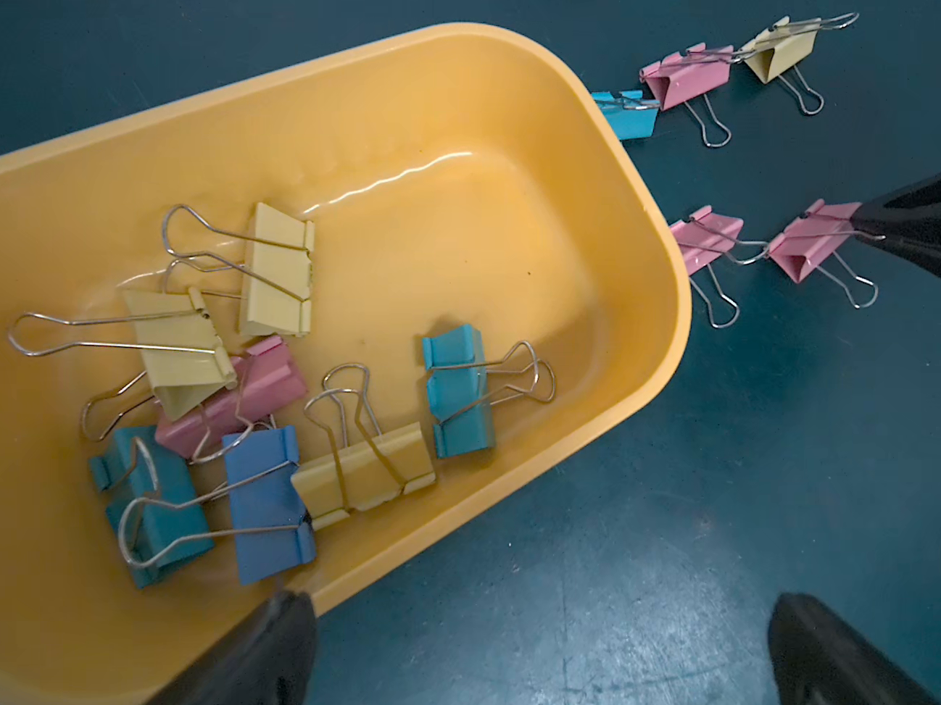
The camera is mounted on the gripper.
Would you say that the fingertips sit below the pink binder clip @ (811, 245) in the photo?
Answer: Yes.
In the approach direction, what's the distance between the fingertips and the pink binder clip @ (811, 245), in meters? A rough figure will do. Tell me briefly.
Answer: The axial distance from the jaws to the pink binder clip @ (811, 245) is 0.20 m.
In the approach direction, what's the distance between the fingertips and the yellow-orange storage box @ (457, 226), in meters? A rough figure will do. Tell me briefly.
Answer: The axial distance from the jaws to the yellow-orange storage box @ (457, 226) is 0.18 m.
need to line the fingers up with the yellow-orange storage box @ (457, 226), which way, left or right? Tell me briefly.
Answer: With respect to the fingers, the yellow-orange storage box @ (457, 226) is located on the left.
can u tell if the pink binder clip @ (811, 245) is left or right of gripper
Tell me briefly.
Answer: With the gripper as reference, the pink binder clip @ (811, 245) sits to the right.
